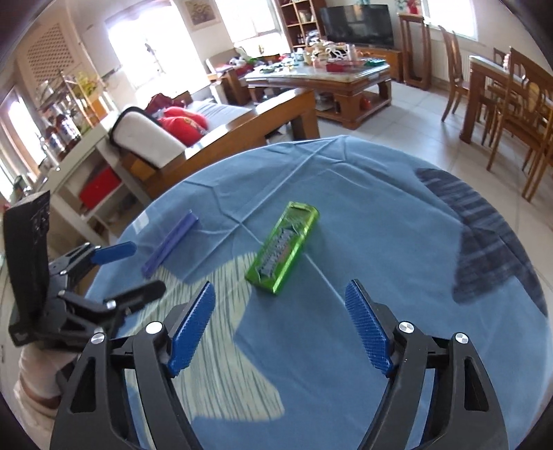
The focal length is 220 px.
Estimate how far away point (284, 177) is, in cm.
24.1
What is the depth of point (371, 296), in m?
0.144
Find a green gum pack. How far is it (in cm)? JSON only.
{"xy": [283, 248], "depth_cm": 17.2}
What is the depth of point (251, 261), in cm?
18.9
